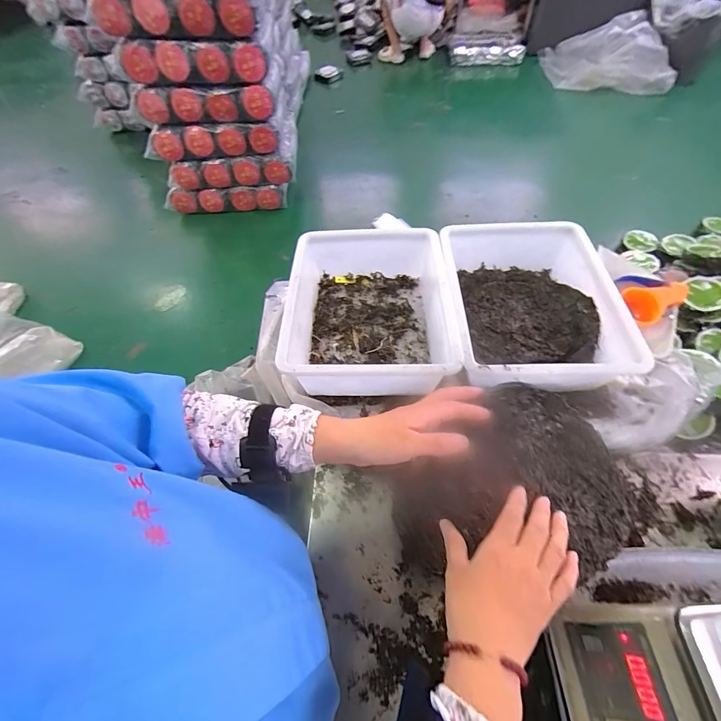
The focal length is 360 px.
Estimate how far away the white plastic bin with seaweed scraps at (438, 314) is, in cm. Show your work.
Endpoints: (275, 353), (463, 353)
Actual size ≈ 35.1 cm
Size in the image = 463 - 275 = 188 px
Distance = focal length * actual size / size in the image = 360 * 35.1 / 188 = 67.2 cm
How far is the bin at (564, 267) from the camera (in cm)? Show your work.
Endpoints: (463, 356), (654, 358)
Actual size ≈ 35.9 cm
Size in the image = sqrt((654 - 463)^2 + (358 - 356)^2) = 191 px
Distance = focal length * actual size / size in the image = 360 * 35.9 / 191 = 67.7 cm
